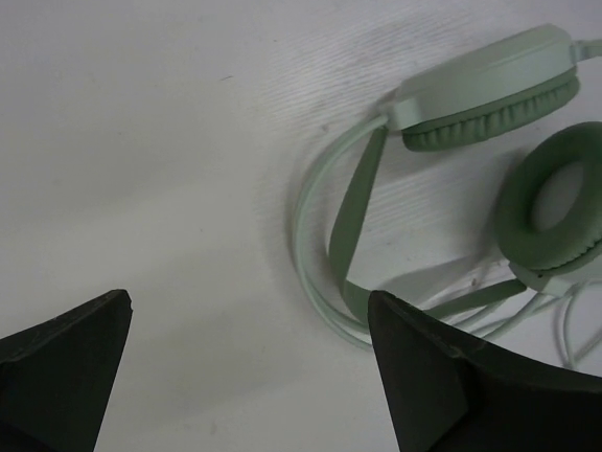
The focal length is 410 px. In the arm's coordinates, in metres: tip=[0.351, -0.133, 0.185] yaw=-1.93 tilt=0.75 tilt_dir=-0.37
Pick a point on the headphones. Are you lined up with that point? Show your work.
Headphones: pixel (493, 90)
Spot straight below the gripper: (260, 243)
Error right in the picture ~ 0.128 m
Error up in the picture ~ 0.093 m
Picture right, in the arm's axes = (cos(yaw), sin(yaw)) = (cos(-1.93), sin(-1.93)) = (-0.352, -0.936)
Picture up, in the arm's axes = (-sin(yaw), cos(yaw)) = (0.936, -0.352)
Move = error right * picture right + error up * picture up = 0.128 * (-0.352, -0.936) + 0.093 * (0.936, -0.352) = (0.042, -0.153) m
New position = tip + move = (0.351, -0.133) + (0.042, -0.153) = (0.393, -0.286) m
Length of the move = sqrt(0.042**2 + (-0.153)**2) = 0.159 m
Lined up (within 0.02 m)? 0.159 >= 0.02, so no
